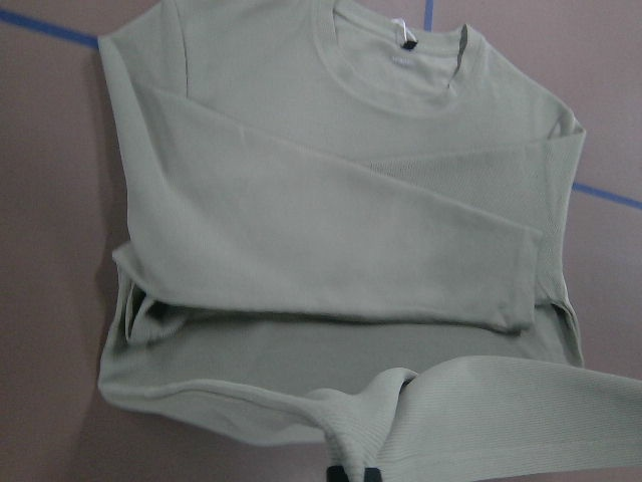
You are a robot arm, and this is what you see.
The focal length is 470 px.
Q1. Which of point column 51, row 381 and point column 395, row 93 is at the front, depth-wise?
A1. Point column 51, row 381

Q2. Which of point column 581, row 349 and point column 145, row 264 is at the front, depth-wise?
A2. Point column 145, row 264

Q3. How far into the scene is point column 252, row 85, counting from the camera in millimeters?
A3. 434 millimetres

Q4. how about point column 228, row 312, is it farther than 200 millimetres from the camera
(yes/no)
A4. Yes

